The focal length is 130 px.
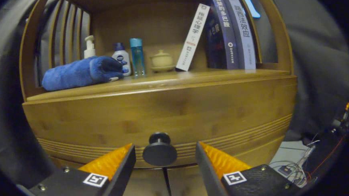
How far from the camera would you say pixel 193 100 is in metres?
0.17

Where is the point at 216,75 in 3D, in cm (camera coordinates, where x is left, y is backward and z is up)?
(-6.1, -18.4, 3.7)

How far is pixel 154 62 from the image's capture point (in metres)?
0.40

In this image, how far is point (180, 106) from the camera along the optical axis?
0.17 meters

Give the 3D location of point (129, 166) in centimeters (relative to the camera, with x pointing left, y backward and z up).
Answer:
(4.5, -11.3, -8.2)

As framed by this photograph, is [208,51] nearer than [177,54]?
Yes

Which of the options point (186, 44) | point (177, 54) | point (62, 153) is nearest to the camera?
point (62, 153)

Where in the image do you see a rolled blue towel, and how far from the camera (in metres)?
[80, 73], 0.197 metres

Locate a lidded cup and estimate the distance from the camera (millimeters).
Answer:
[162,61], 397 millimeters

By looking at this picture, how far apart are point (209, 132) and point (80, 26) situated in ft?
1.84

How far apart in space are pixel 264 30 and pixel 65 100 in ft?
3.18

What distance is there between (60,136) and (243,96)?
12.80 inches

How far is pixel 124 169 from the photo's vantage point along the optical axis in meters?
0.10

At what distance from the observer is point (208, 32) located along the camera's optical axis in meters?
0.38

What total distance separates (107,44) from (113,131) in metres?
0.46

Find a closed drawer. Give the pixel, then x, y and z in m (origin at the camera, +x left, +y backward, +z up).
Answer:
[164, 114], at (0.013, -0.171, -0.025)

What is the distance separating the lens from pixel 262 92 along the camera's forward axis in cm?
18.6

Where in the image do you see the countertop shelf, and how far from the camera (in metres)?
[228,75], 0.184 metres

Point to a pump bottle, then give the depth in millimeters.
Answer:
(90, 47), 353 millimeters

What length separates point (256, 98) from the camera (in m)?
0.19

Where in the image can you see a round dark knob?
[159,150]

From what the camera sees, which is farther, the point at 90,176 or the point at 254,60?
the point at 254,60

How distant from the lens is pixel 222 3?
0.26 meters
